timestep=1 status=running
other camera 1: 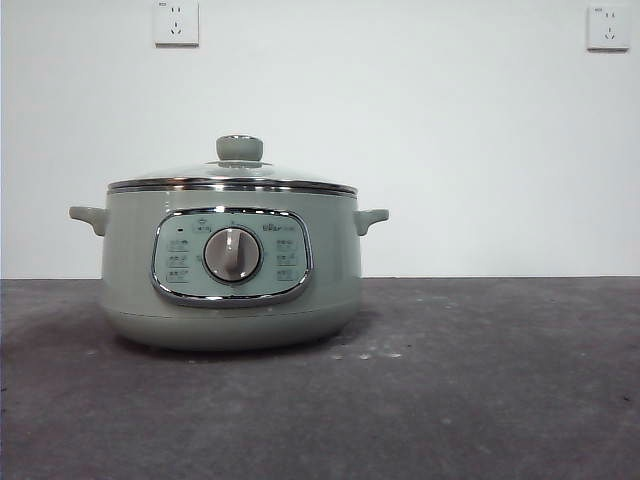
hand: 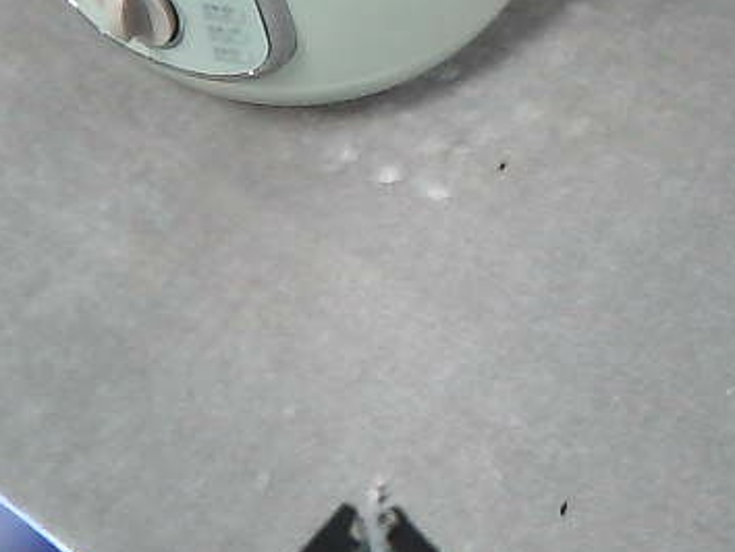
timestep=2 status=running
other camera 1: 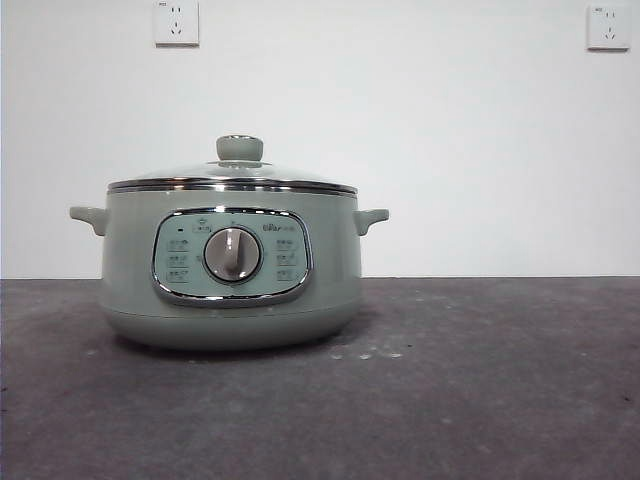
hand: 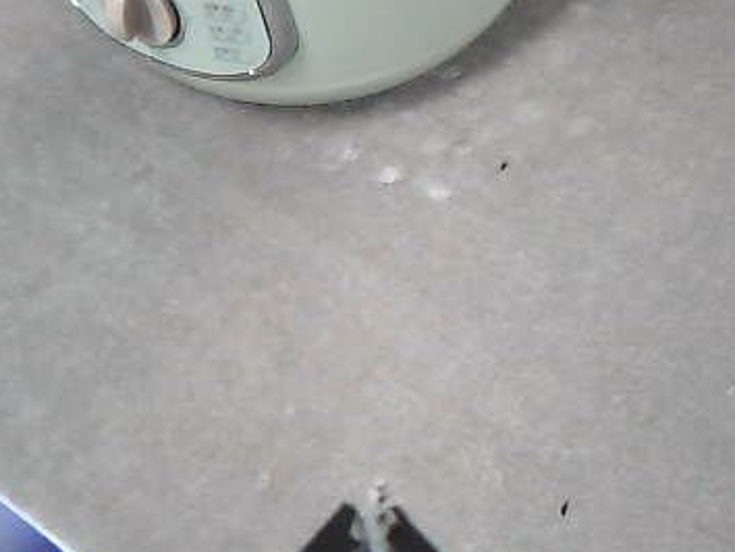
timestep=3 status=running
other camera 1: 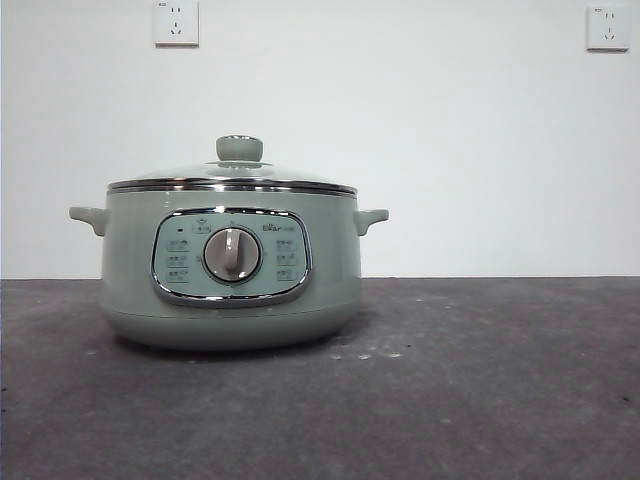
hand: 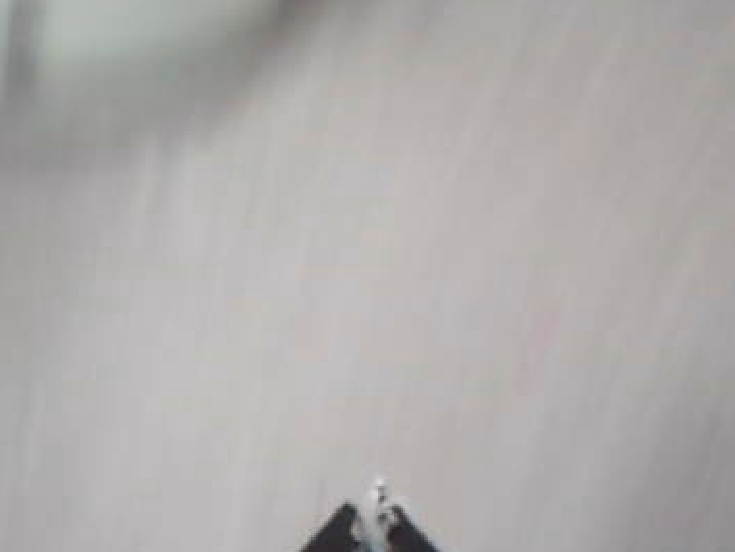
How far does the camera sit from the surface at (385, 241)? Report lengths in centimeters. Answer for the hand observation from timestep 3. 47.9 cm
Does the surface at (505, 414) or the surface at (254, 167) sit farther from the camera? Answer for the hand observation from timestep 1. the surface at (254, 167)
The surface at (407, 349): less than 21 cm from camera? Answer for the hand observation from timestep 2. no
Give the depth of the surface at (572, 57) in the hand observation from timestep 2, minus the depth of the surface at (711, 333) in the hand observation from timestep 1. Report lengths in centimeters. 6.8 cm
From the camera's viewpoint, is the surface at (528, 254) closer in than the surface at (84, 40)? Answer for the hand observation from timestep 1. yes
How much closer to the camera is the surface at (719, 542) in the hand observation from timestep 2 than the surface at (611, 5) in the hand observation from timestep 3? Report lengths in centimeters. 22.8 cm
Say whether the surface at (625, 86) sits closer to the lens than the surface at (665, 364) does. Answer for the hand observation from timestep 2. no
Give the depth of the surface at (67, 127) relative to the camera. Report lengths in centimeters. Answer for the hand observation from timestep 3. 42.9 cm
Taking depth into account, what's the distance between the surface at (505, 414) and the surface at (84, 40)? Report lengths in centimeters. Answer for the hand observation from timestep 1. 29.2 cm
